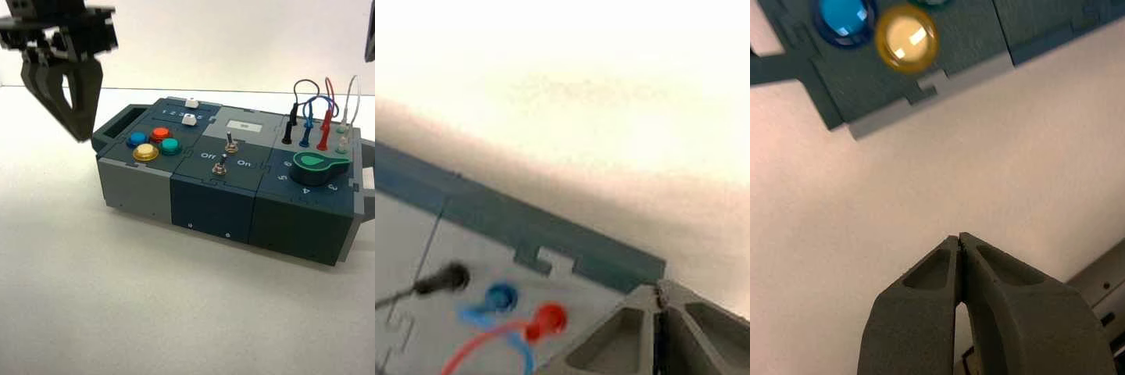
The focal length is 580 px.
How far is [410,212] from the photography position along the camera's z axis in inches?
10.45

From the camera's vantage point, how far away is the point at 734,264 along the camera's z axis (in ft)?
1.03

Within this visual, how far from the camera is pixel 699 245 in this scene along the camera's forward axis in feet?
1.05

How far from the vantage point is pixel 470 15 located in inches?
13.64

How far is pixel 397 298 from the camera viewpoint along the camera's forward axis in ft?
0.88

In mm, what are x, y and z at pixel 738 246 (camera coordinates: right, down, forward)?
(99, 33, 315)

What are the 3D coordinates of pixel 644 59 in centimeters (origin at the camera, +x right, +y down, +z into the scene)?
(4.7, -7.3, 32.6)

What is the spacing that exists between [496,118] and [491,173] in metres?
0.03

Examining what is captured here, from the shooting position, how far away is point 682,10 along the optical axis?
12.64 inches

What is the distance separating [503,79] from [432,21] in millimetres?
56

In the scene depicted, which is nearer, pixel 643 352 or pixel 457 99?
pixel 643 352

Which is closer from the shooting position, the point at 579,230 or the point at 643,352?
the point at 643,352

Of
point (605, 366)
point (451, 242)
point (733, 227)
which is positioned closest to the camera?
point (605, 366)

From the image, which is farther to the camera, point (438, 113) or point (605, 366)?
point (438, 113)

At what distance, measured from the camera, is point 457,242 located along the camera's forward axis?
0.26m

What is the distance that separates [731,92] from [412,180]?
17.5cm

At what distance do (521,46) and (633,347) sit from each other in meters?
0.27

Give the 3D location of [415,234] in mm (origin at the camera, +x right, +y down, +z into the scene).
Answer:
(-65, 21, 265)

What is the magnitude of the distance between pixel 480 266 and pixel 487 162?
0.327ft

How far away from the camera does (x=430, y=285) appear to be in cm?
26.2

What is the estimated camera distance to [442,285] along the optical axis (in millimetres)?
261

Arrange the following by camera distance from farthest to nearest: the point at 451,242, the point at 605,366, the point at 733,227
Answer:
the point at 733,227 > the point at 451,242 > the point at 605,366

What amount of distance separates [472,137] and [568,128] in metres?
0.06
